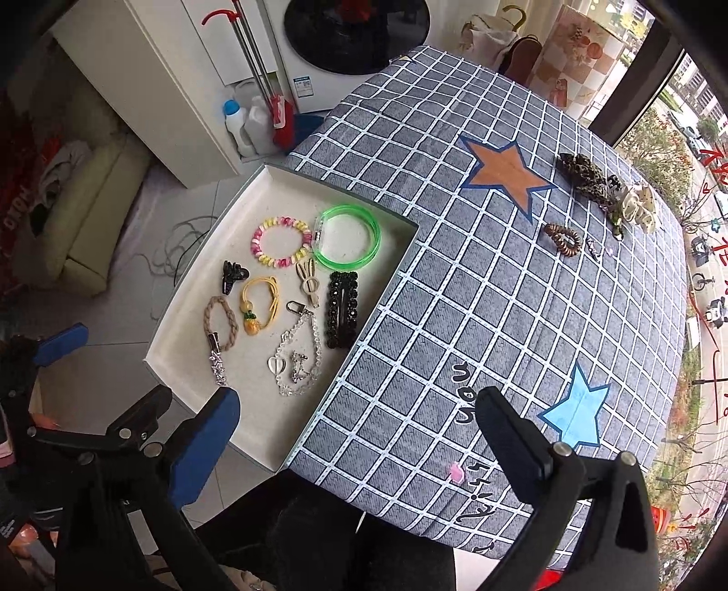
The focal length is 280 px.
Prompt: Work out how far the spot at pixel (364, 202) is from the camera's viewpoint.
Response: 0.287 metres

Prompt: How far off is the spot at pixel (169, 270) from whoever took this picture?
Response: 0.926 metres

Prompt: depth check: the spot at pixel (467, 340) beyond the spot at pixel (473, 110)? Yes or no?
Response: No

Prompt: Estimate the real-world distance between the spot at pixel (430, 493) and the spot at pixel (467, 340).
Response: 0.174 metres

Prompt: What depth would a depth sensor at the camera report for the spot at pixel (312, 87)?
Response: 0.854 metres

